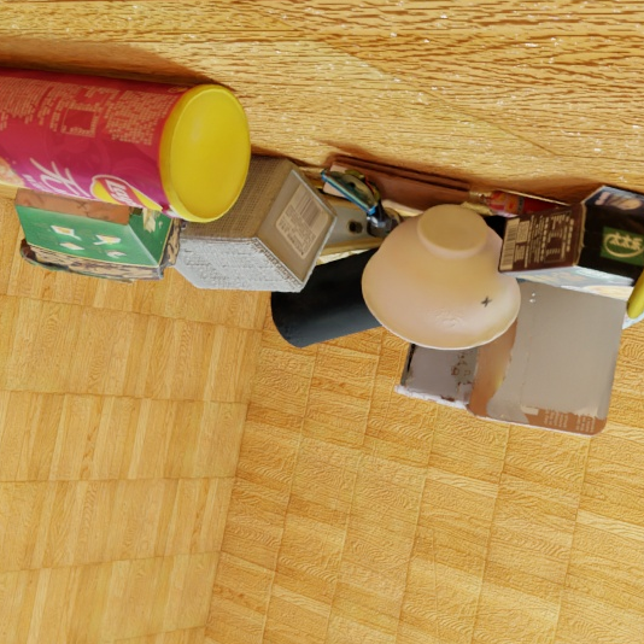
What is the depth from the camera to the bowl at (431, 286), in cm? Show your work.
Edge pixels: (361, 287), (519, 287)
Actual size across the view ≈ 11.4 cm
Size in the image = 519 − 361 = 158 px
Focal length ≈ 1110 px
Distance = focal length × actual size ÷ size in the image = 1110 × 11.4 ÷ 158 = 80.1 cm
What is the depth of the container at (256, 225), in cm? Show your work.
Edge pixels: (183, 224), (333, 224)
Actual size across the view ≈ 11.8 cm
Size in the image = 333 − 183 = 150 px
Distance = focal length × actual size ÷ size in the image = 1110 × 11.8 ÷ 150 = 87.3 cm
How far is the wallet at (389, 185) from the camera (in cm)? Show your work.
Edge pixels: (324, 165), (469, 196)
Actual size across the view ≈ 11.0 cm
Size in the image = √((469 − 324)² + (196 − 165)²) = 148 px
Distance = focal length × actual size ÷ size in the image = 1110 × 11.0 ÷ 148 = 82.5 cm
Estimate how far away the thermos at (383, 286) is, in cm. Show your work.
Edge pixels: (287, 342), (500, 236)
Actual size across the view ≈ 20.3 cm
Size in the image = √((500 − 287)² + (342 − 236)²) = 238 px
Distance = focal length × actual size ÷ size in the image = 1110 × 20.3 ÷ 238 = 94.7 cm
